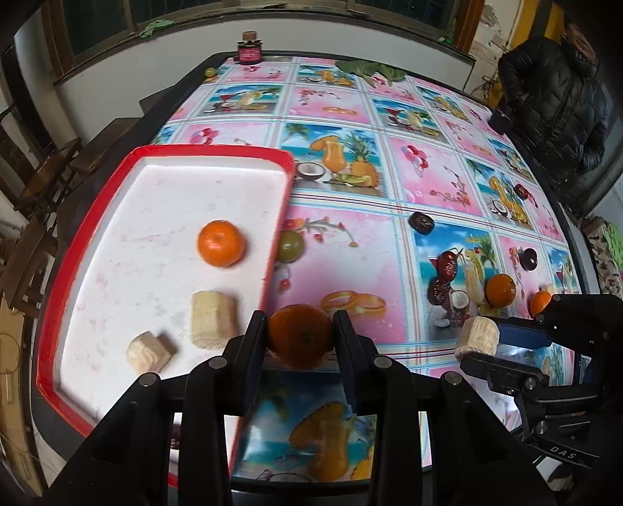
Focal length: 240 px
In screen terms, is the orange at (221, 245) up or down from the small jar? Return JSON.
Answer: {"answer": "down"}
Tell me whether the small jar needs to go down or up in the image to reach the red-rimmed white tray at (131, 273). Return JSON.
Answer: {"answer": "down"}
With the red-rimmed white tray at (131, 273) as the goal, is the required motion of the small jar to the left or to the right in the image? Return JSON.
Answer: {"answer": "left"}
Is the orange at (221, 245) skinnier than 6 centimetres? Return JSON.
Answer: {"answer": true}
